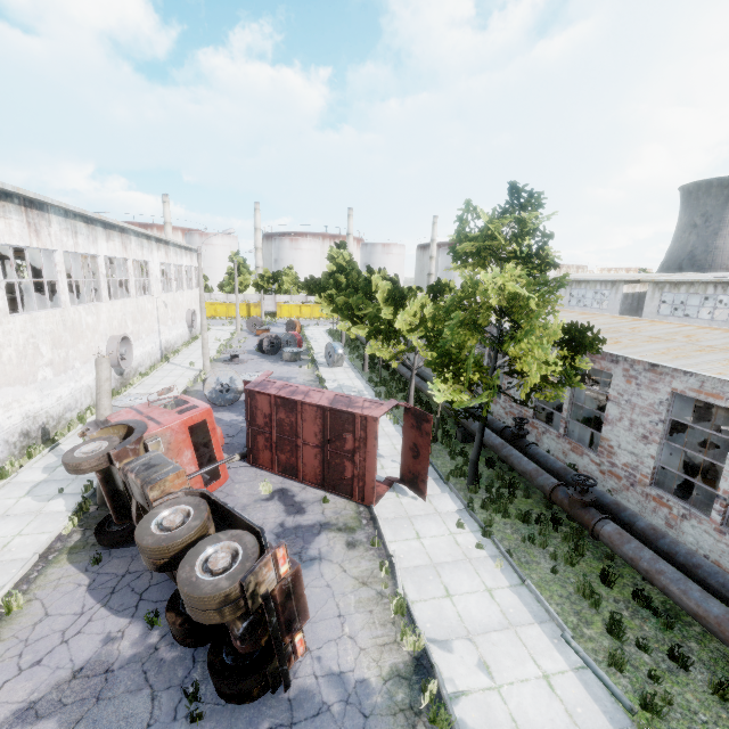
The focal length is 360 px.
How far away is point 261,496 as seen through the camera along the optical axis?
12234 millimetres

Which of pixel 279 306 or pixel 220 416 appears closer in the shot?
pixel 220 416

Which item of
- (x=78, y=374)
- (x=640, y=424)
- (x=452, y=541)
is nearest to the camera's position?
(x=452, y=541)

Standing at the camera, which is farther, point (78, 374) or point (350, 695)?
point (78, 374)

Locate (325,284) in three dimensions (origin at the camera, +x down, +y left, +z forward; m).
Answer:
(-8.31, 4.07, 37.72)

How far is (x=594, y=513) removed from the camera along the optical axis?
32.2 ft

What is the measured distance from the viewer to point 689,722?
20.5 feet

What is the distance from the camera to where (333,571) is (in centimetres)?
920

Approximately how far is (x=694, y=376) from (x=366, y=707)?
1148cm

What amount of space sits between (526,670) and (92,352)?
74.0 feet

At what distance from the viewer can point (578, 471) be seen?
14.4m

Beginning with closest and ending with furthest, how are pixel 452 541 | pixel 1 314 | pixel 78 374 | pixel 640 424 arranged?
pixel 452 541 → pixel 640 424 → pixel 1 314 → pixel 78 374

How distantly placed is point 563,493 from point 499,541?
2379mm

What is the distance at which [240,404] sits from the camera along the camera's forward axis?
20750 mm

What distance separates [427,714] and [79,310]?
21370 millimetres

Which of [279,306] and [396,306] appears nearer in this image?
[396,306]

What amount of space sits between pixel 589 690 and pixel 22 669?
10.4 meters

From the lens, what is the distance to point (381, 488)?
12.7 meters

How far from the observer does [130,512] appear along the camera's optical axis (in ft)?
32.2

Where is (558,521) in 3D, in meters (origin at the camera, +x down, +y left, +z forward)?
(4.83, -5.99, 11.23)

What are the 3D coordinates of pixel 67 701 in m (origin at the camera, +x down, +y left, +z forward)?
(5.76, 5.08, 6.24)

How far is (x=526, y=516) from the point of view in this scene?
11.2 meters

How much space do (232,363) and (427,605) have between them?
2559 cm
